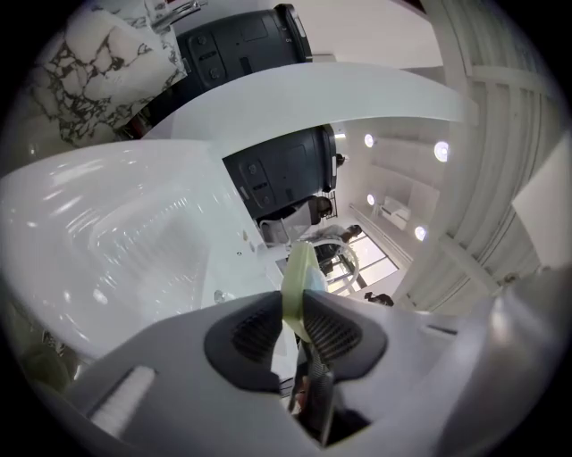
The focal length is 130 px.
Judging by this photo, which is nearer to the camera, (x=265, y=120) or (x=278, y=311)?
(x=278, y=311)

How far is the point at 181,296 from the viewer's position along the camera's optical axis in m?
0.262

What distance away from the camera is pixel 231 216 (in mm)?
386

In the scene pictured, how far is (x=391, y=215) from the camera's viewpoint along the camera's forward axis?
16.166ft

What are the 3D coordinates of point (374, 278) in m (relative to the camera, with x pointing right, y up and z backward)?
(3.480, -2.047, -4.750)

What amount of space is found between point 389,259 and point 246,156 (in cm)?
655.1

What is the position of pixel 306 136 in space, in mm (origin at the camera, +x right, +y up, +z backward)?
(96, 489, -635)

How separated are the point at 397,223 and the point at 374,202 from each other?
142.4cm

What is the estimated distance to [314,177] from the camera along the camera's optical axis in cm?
82.7

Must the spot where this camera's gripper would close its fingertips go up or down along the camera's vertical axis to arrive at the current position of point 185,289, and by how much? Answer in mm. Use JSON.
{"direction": "down", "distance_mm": 107}

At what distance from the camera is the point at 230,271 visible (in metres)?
0.447

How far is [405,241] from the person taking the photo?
440.7 cm

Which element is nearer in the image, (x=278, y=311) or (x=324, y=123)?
(x=278, y=311)

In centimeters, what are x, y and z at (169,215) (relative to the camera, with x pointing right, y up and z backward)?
(-26.7, 2.7, -24.6)

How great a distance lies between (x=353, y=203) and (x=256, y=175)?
267.97 inches

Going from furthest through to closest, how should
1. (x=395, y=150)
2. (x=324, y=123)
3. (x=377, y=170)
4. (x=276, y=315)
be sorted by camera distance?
(x=377, y=170)
(x=395, y=150)
(x=324, y=123)
(x=276, y=315)

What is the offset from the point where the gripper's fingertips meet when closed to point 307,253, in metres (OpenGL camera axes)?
(0.012, 0.027, -0.025)

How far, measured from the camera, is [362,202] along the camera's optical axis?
639.4 centimetres

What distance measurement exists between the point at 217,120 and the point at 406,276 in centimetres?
332.3

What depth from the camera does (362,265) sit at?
5305 mm

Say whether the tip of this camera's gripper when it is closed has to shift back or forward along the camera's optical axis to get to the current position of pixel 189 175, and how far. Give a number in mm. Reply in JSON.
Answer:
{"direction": "forward", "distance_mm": 150}

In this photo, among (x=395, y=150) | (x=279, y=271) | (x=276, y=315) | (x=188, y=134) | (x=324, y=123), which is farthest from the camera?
(x=395, y=150)

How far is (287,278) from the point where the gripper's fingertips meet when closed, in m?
0.013

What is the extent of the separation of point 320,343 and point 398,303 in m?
3.990

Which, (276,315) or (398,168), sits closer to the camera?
(276,315)

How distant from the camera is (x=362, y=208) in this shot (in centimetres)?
635.3

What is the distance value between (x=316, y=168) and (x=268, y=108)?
20.50 inches
